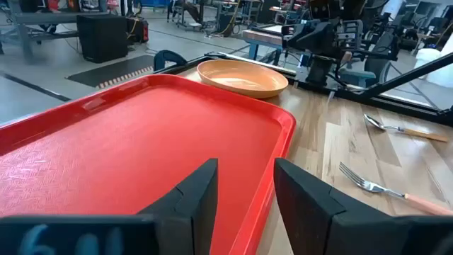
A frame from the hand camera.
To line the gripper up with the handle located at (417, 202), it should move 9.9 inches right and 5.7 inches down.
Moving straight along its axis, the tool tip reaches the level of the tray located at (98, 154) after 7.1 inches.
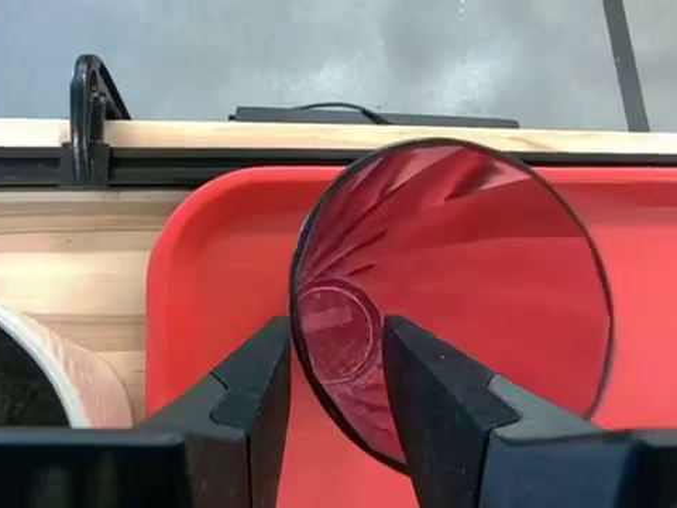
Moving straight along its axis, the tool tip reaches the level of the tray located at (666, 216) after 8.2 inches.
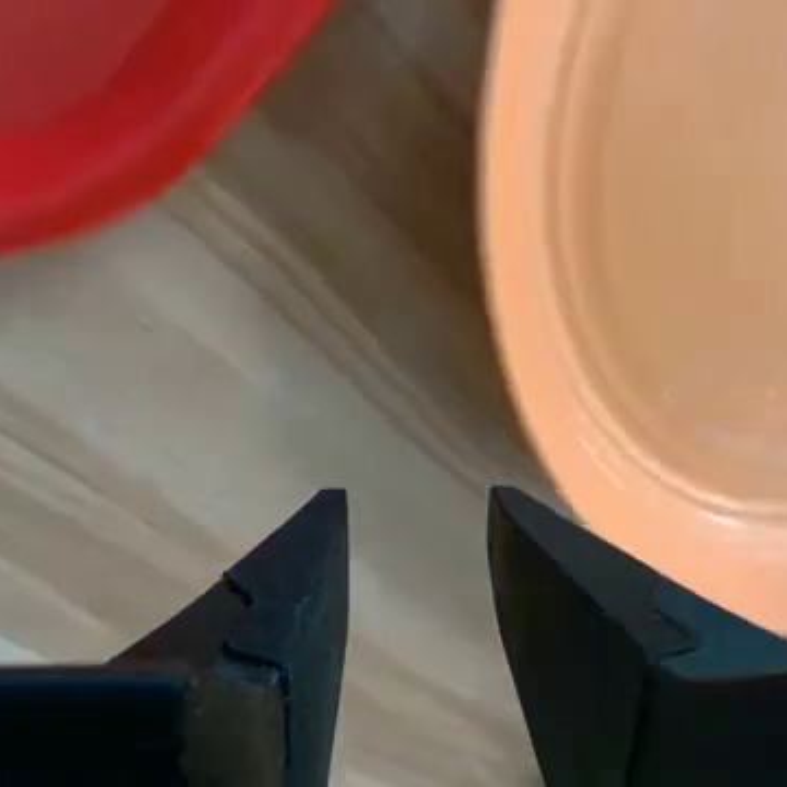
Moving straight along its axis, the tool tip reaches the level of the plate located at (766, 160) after 3.7 inches.
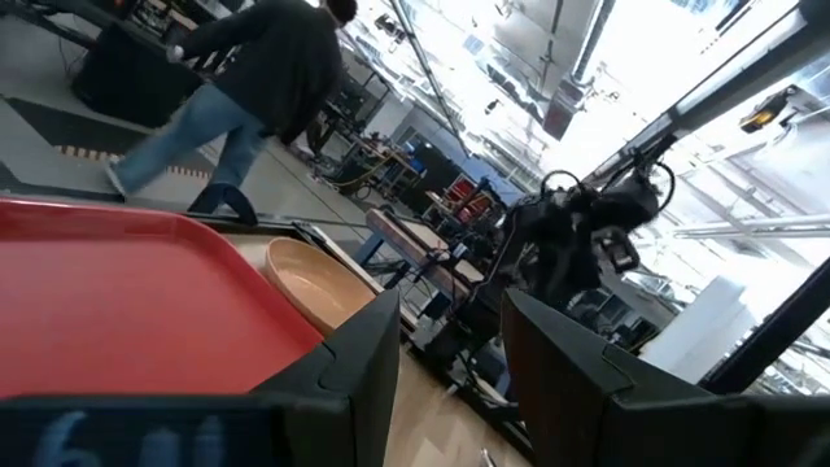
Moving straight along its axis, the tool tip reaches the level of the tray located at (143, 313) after 9.1 inches.
